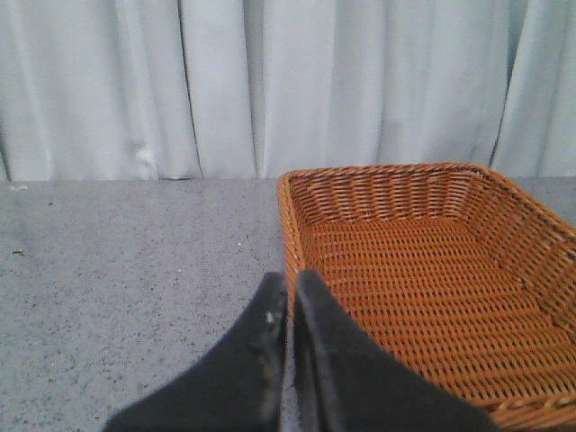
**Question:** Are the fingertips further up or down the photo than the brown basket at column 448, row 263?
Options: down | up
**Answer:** down

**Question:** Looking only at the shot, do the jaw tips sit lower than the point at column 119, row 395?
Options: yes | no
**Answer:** no

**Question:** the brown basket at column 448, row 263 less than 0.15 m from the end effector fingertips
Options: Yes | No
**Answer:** No

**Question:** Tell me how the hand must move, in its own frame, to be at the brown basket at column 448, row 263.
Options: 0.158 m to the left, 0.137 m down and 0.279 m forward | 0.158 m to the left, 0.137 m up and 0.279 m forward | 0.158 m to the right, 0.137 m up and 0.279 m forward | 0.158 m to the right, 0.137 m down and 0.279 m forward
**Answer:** 0.158 m to the right, 0.137 m down and 0.279 m forward

